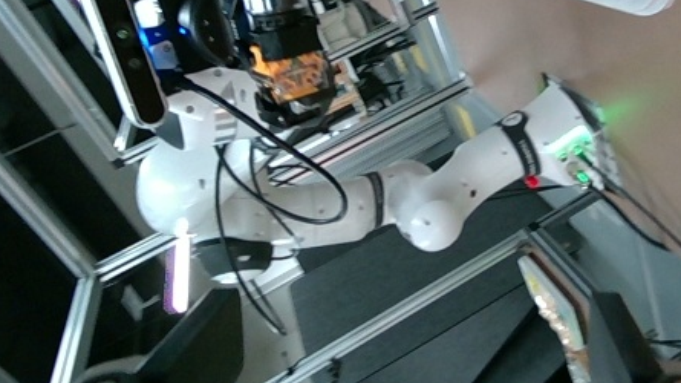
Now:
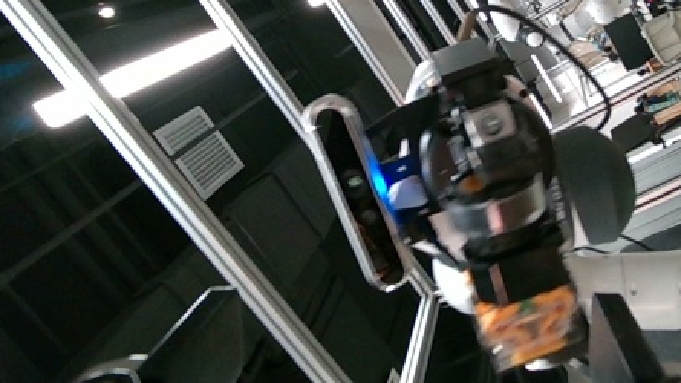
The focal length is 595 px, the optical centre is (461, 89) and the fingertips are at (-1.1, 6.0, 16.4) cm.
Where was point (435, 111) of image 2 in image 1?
out of view
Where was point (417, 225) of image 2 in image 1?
[172, 81]
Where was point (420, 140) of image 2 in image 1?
[178, 9]
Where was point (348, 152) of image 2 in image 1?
[118, 7]
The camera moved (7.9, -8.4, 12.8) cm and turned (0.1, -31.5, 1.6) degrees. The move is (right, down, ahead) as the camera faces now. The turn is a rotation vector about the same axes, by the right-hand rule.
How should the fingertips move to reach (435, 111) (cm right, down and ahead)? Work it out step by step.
Match in image 1: out of view, so can't triangulate
Depth by eye ≈ 30.0 cm
Right of the camera = (x - centre x) × depth / focal length = (435 - 461) × 30.0 / 595 = -1.3 cm
Down from the camera = (y - centre y) × depth / focal length = (111 - 89) × 30.0 / 595 = 1.1 cm
Offset = (right, down, depth) - fingertips = (-1.3, 1.1, 30.0) - (-1.1, 6.0, 16.4) = (-0.2, -4.9, 13.6) cm
Between the fingers? no
